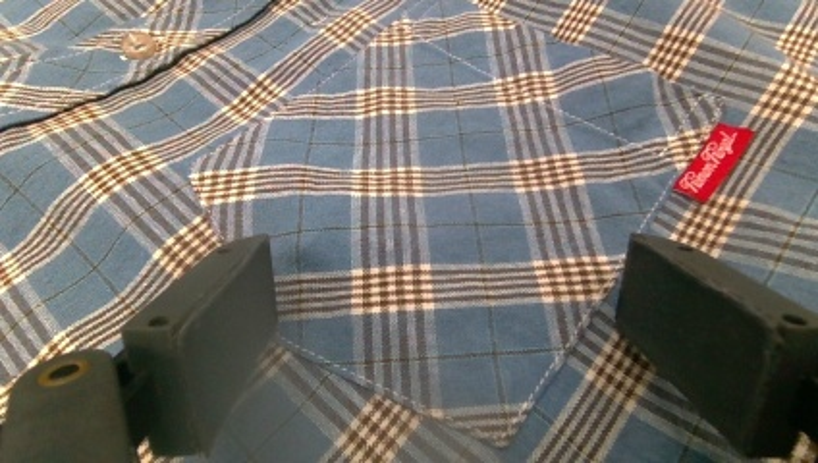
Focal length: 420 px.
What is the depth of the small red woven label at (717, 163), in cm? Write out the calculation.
True size ~ 1.1 cm
Edges: (701, 152), (729, 171)
Size in pixels = sqrt((729 - 701)**2 + (171 - 152)**2) = 34 px
Depth = focal length * true size / size in pixels = 420 * 1.1 / 34 = 13.6 cm
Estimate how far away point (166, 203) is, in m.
0.136
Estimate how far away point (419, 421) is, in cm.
10.5
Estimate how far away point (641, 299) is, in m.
0.087
